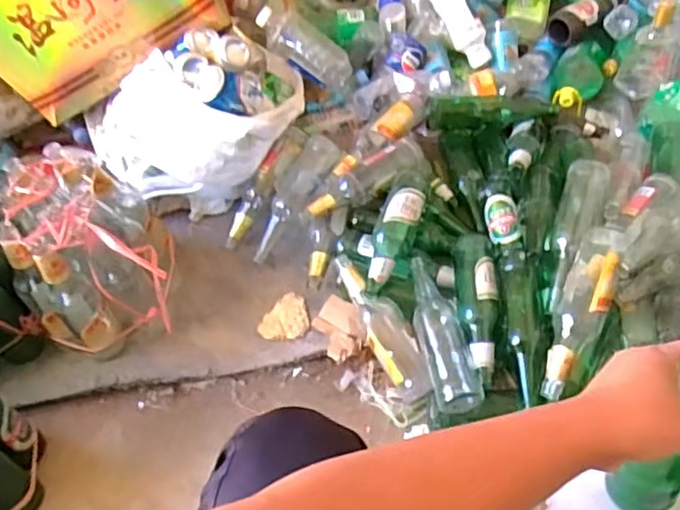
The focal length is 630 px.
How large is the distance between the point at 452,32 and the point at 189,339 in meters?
0.78

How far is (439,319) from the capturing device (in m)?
0.96

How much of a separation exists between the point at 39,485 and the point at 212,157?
0.57 meters

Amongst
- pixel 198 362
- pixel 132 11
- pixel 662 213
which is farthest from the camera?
pixel 132 11

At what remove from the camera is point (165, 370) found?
1.04 m

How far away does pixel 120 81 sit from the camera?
1.21m

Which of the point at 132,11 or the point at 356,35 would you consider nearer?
the point at 132,11

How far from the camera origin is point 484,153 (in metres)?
1.22

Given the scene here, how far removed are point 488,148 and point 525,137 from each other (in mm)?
114

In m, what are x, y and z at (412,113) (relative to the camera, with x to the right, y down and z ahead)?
(0.139, -0.269, 1.189)

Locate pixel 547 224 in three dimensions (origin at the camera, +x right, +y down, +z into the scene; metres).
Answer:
(0.332, -0.049, 0.985)

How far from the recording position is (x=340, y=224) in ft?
3.81

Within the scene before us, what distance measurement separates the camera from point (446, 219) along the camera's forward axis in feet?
3.73

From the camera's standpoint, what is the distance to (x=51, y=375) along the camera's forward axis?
104.6 cm

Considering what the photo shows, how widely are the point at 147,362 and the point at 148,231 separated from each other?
0.22 metres

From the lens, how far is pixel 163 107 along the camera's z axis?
111.0 cm

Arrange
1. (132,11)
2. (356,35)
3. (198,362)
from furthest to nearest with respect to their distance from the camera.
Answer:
1. (356,35)
2. (132,11)
3. (198,362)

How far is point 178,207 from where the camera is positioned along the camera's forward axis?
4.082 feet

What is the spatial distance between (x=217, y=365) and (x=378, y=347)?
26.7 cm

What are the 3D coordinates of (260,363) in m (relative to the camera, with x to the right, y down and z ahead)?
(-0.128, 0.177, 1.035)

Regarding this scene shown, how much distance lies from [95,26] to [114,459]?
28.88 inches

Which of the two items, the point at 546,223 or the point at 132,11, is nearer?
the point at 546,223

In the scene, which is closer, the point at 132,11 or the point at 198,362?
the point at 198,362
